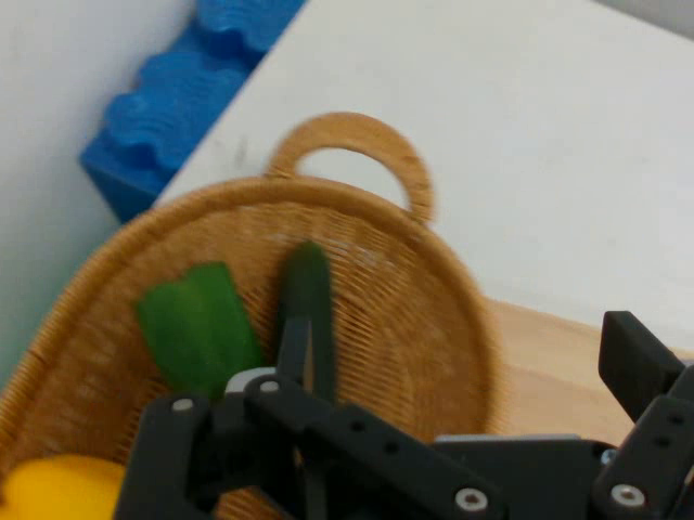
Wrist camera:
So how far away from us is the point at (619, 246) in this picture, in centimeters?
Maybe 51.1 cm.
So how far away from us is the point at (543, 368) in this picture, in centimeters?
Maybe 44.6 cm.
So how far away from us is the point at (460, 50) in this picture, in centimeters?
Maybe 59.6 cm.
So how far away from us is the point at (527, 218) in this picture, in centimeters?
Maybe 51.3 cm.
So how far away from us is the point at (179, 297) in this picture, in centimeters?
Maybe 38.8 cm.
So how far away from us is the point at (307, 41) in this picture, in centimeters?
Maybe 58.8 cm.
